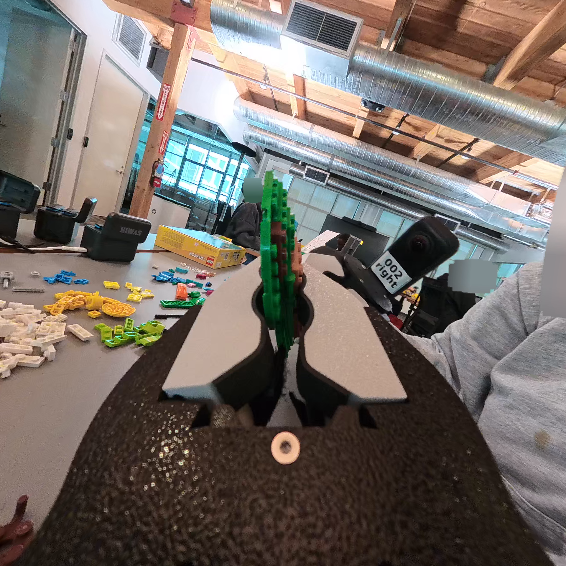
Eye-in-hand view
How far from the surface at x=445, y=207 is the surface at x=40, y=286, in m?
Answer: Roughly 5.99 metres.
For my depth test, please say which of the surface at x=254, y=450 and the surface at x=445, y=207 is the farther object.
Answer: The surface at x=445, y=207.
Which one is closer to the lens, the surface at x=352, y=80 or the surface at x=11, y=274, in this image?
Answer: The surface at x=11, y=274.
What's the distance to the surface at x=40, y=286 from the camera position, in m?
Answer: Roughly 0.27 metres.
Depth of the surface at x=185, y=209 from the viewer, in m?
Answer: Roughly 4.58 metres.
